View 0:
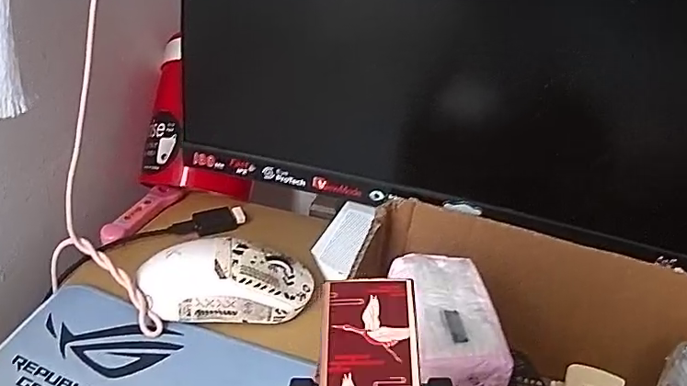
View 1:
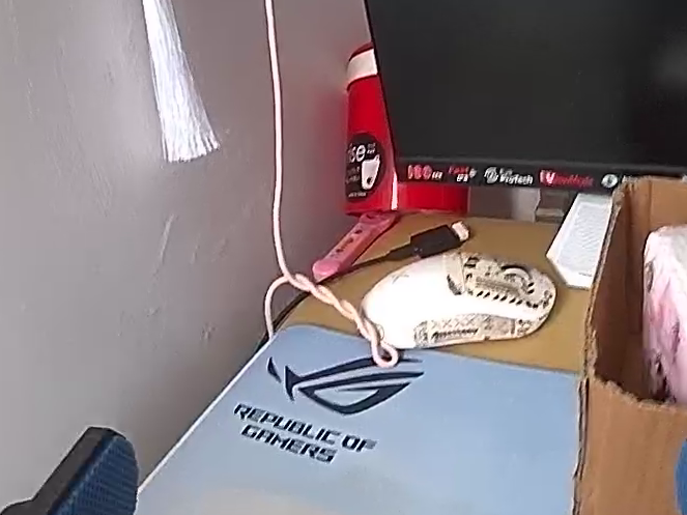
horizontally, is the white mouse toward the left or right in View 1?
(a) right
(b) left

a

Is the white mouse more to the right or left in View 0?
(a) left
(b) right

a

